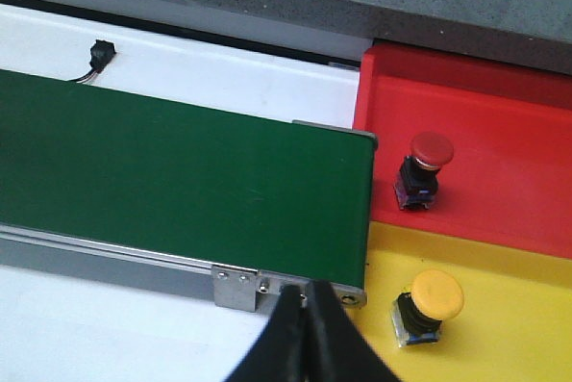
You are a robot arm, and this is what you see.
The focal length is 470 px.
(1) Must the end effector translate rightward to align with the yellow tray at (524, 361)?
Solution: yes
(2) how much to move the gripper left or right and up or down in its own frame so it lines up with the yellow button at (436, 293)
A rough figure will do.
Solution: It's 4 inches to the right and 5 inches down.
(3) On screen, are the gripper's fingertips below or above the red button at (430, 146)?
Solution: In the image, the gripper's fingertips are below the red button at (430, 146).
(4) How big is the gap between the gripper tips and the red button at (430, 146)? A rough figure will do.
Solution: It's 13 inches.
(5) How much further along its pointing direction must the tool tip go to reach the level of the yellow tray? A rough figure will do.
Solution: The yellow tray is 9 inches ahead.
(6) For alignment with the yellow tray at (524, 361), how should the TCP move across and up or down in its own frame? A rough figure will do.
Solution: The in-plane displacement from the gripper axis to the yellow tray at (524, 361) amounts to 7 inches to the right and 8 inches down.
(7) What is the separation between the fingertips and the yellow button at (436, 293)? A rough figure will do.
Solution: 9 inches.
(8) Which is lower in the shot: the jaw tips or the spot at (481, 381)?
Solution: The spot at (481, 381) is lower in the shot.
